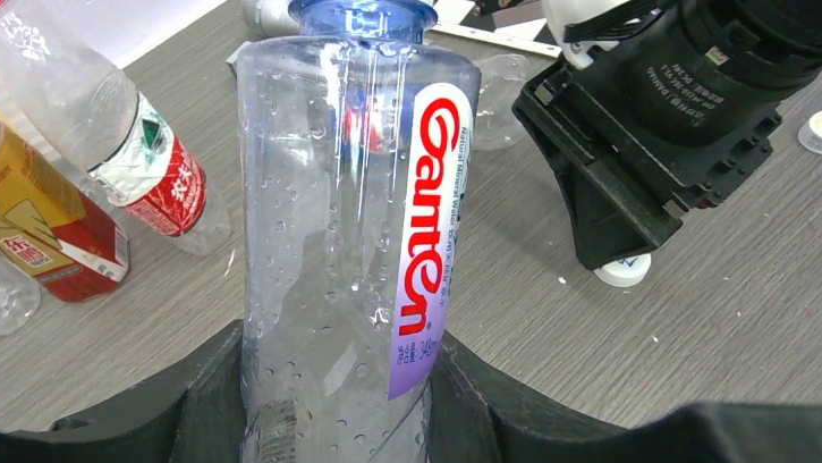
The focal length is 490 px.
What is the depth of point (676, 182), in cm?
21.2
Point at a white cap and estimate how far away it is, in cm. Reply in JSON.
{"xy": [624, 272], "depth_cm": 29.9}
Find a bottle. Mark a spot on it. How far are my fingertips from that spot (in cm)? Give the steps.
Where the fingertips would meet: at (331, 334), depth ≈ 14.9 cm
Bottle: at (354, 173), depth ≈ 9.8 cm
Ahead = object depth - fingertip depth = 9.8 - 14.9 = -5.1 cm
Right of the fingertips ≈ 0.6 cm
Down from the fingertips ≈ -3.8 cm
Distance = √(ahead² + right² + down²) = √((-5.1)² + 0.6² + (-3.8)²) = 6.4 cm
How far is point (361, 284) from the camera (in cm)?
10.5
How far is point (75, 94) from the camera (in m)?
0.260
